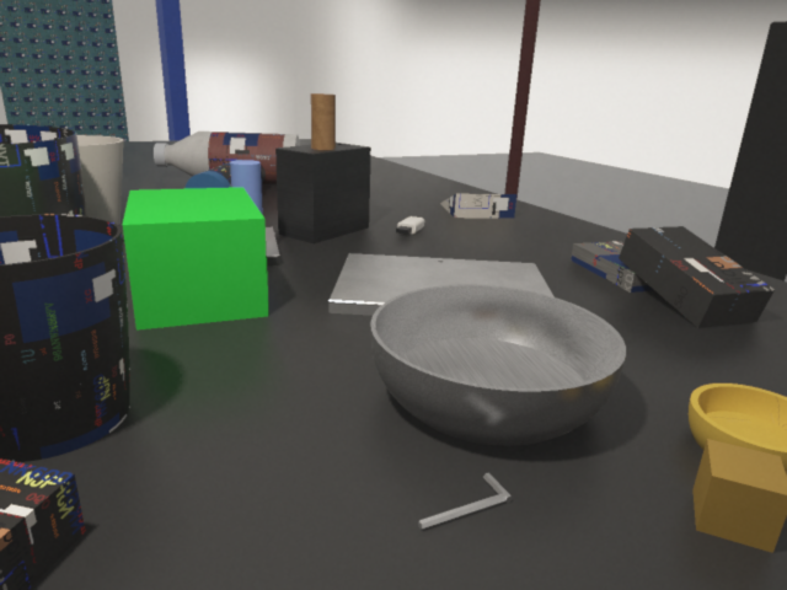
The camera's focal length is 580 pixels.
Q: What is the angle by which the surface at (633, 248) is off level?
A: Approximately 90 degrees
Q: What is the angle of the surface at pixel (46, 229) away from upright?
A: Approximately 1 degree
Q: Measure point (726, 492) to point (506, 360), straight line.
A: Approximately 123 millimeters
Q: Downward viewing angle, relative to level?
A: Approximately 21 degrees
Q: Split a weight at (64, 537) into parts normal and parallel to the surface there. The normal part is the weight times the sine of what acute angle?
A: Approximately 0 degrees
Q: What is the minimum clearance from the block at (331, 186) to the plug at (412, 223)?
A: Approximately 31 millimeters
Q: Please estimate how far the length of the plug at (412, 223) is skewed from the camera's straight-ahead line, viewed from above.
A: Approximately 20 degrees
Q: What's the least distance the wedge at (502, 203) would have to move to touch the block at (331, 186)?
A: Approximately 108 millimeters
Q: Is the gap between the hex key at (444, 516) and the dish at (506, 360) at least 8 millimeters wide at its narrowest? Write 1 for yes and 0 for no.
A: 1
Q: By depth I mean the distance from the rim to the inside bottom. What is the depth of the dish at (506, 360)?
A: Approximately 28 millimeters
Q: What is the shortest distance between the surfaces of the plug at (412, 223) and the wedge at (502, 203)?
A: Approximately 61 millimeters
